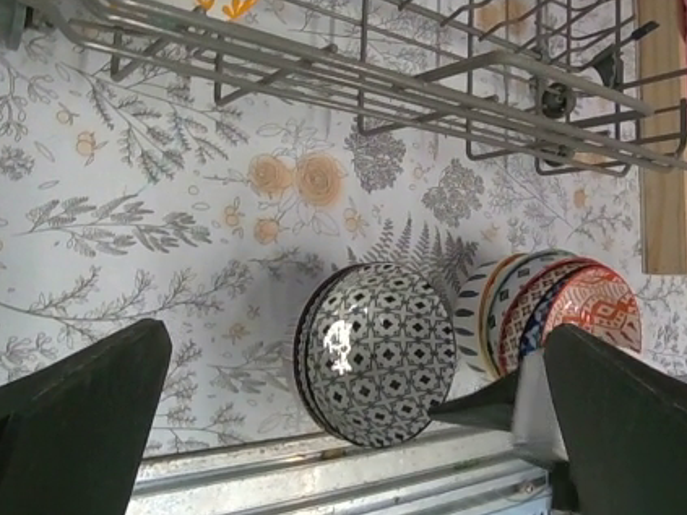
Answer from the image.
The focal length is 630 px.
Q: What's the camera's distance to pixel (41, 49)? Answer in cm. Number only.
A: 35.8
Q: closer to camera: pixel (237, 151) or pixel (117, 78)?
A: pixel (117, 78)
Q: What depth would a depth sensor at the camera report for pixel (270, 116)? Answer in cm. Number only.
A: 44.1
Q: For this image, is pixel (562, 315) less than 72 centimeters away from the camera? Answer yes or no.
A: Yes
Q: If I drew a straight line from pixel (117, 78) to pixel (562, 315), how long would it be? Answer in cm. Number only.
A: 31.7
